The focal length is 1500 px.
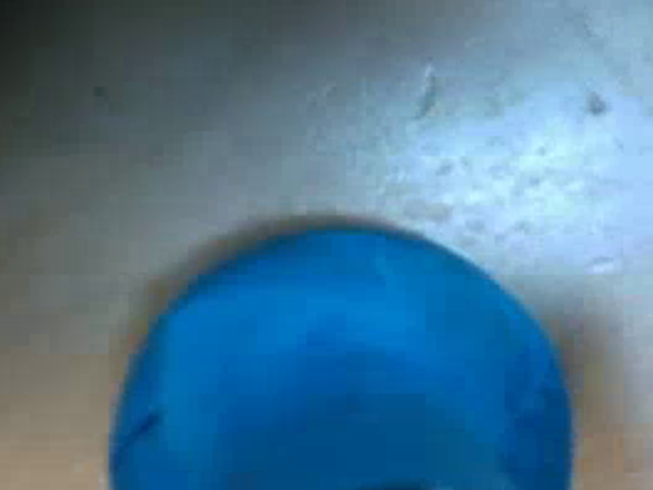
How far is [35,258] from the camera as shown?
0.550 ft

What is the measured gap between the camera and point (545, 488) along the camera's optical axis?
0.163 m

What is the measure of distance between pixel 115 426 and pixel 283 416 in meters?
0.041

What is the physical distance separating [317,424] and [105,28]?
0.061 metres

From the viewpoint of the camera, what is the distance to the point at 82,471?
0.172 metres

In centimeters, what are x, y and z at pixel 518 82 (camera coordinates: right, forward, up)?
(2.2, 16.9, 1.8)

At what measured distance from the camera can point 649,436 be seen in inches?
6.93

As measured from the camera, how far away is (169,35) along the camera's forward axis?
16.5 centimetres

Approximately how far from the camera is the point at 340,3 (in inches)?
6.52

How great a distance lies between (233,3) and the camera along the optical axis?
0.165 meters

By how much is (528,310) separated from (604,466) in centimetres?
2.2

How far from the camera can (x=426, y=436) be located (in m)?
0.118

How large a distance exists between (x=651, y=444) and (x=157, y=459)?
60 millimetres

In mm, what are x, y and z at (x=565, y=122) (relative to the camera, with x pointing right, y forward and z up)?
(27, 170, 14)

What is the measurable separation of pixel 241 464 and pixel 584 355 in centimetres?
6.1

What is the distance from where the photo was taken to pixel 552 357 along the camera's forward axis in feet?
0.557

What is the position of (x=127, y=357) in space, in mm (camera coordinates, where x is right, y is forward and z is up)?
(-22, 170, -13)

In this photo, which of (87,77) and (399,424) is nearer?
(399,424)

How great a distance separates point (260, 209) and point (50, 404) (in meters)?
0.032
